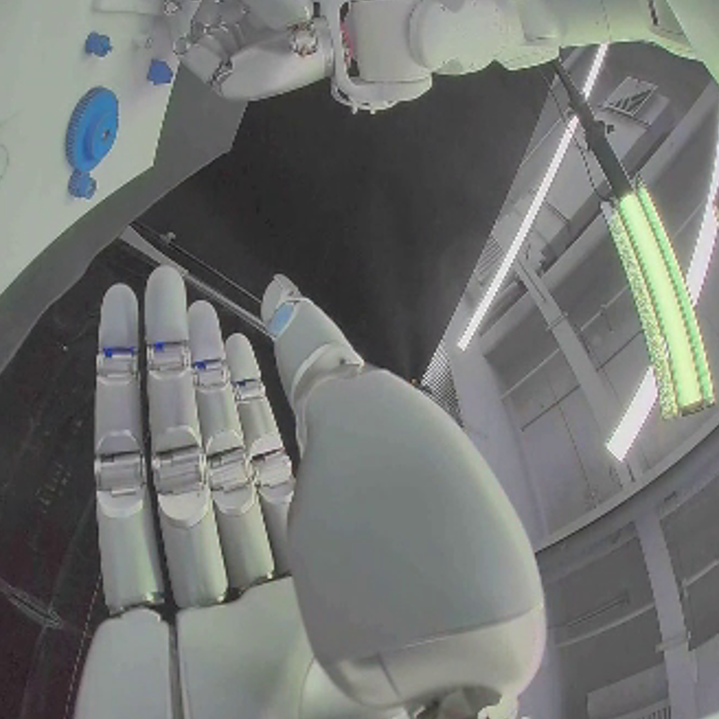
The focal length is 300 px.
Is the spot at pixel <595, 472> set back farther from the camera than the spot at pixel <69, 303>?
Yes
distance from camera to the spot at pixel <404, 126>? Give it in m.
The spot at pixel <404, 126> sits about 1.10m away.
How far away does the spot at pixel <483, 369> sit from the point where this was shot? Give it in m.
2.84m.
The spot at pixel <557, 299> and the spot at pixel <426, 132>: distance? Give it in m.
Approximately 2.28m.
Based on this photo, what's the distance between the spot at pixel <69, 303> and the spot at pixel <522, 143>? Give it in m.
About 1.86m apart.
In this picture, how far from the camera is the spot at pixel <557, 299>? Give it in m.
About 2.62m.
